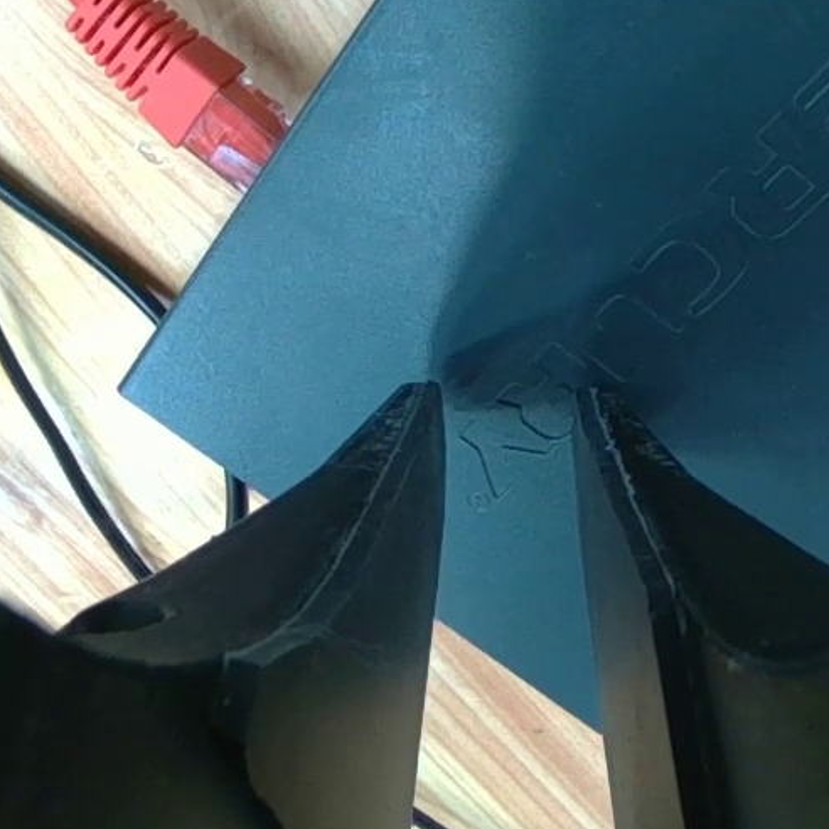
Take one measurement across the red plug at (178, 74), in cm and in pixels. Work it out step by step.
Physical size ≈ 1.4 cm
Edges: (145, 119), (206, 39)
Apparent size = √((206 - 145)² + (119 - 39)²) = 101 px
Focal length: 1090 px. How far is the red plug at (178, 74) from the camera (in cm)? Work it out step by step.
Distance from the camera = focal length × physical size / apparent size = 1090 × 1.4 / 101 = 15.1 cm
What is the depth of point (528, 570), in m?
0.17
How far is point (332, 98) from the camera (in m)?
0.14
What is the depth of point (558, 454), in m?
0.16
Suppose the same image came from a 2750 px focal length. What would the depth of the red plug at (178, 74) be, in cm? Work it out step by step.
Distance from the camera = focal length × physical size / apparent size = 2750 × 1.4 / 101 = 38.1 cm
